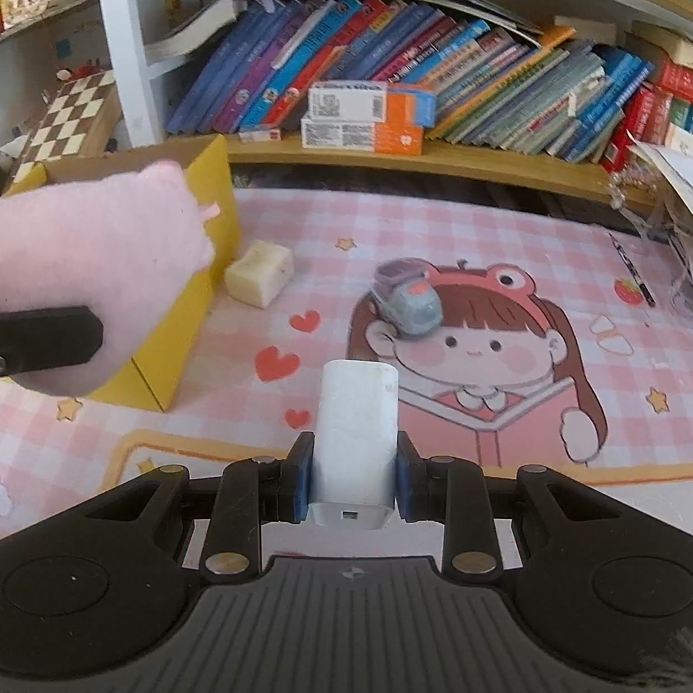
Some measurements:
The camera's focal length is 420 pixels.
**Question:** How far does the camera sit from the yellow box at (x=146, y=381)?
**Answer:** 260 mm

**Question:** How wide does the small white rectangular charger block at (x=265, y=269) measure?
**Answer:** 62 mm

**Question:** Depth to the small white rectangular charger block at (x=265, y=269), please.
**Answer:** 347 mm

